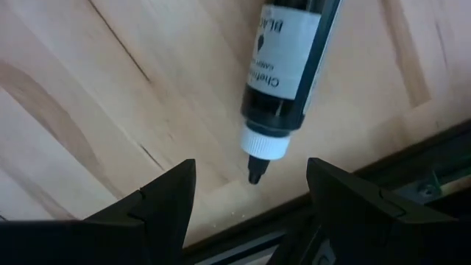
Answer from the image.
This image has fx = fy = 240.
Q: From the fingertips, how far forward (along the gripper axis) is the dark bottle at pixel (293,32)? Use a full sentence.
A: Measured along the approach axis, the fingertips are short of the dark bottle by 0.4 inches.
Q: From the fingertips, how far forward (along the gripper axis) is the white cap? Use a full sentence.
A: Measured along the approach axis, the fingertips are short of the white cap by 0.8 inches.
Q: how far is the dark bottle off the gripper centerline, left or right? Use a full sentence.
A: The side-to-side move that centers the gripper on the dark bottle is 0.5 inches to the right.
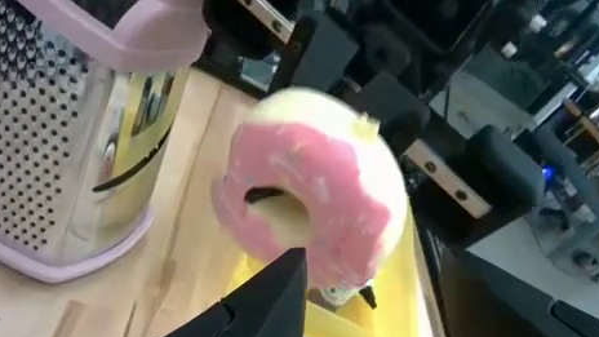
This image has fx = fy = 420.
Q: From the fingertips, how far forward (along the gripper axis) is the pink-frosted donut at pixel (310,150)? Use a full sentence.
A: Measured along the approach axis, the fingertips are short of the pink-frosted donut by 1.2 inches.
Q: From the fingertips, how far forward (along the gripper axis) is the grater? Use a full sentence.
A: Measured along the approach axis, the fingertips are short of the grater by 5.1 inches.
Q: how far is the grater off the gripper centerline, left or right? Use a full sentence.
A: The side-to-side move that centers the gripper on the grater is 5.6 inches to the left.
